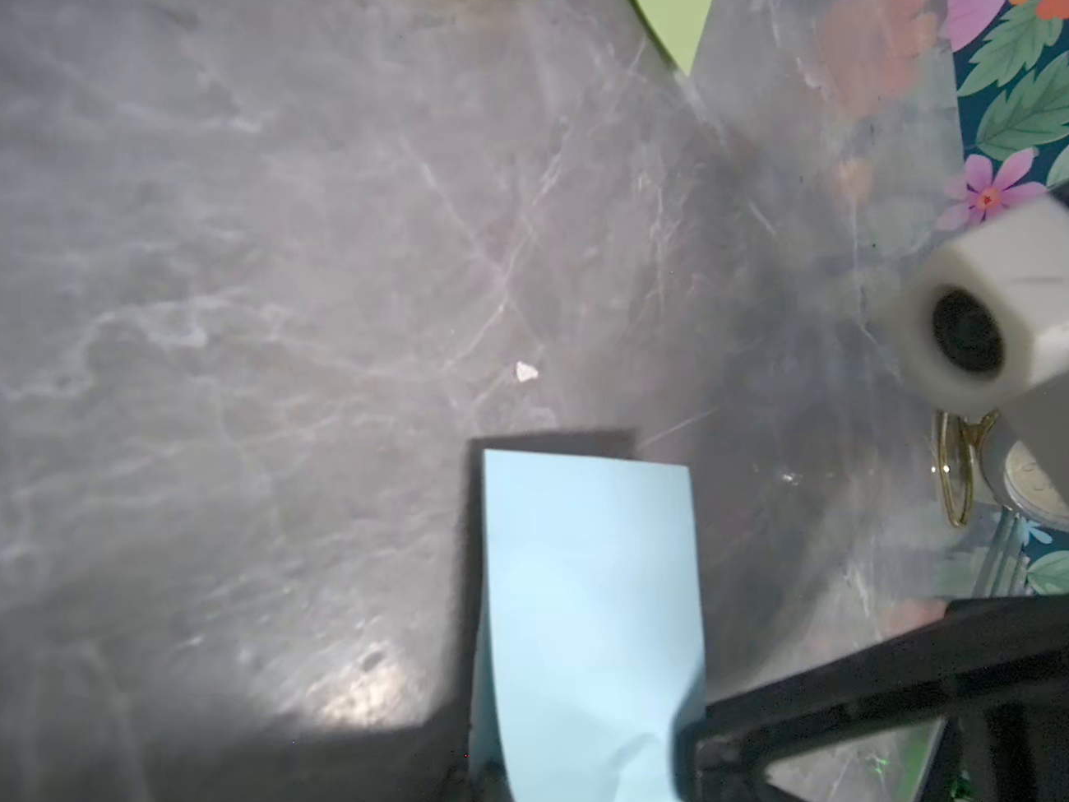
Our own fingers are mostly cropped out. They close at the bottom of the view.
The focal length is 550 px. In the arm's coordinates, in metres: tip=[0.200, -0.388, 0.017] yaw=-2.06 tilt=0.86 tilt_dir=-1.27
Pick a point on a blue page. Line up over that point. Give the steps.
Blue page: at (594, 596)
Spot straight below the gripper: (484, 790)
Offset right in the picture ≈ 0.023 m
Offset up in the picture ≈ 0.029 m
Picture right, in the arm's axes = (cos(yaw), sin(yaw)) = (cos(-2.06), sin(-2.06)) = (-0.470, -0.883)
Picture up, in the arm's axes = (-sin(yaw), cos(yaw)) = (0.883, -0.470)
Move = offset right * picture right + offset up * picture up = 0.023 * (-0.470, -0.883) + 0.029 * (0.883, -0.470) = (0.015, -0.034) m
Target = tip + move = (0.200, -0.388) + (0.015, -0.034) = (0.215, -0.422) m
Length of the move = sqrt(0.015^2 + (-0.034)^2) = 0.037 m
Lined up to begin with (within 0.02 m)? 0.037 >= 0.02, so no
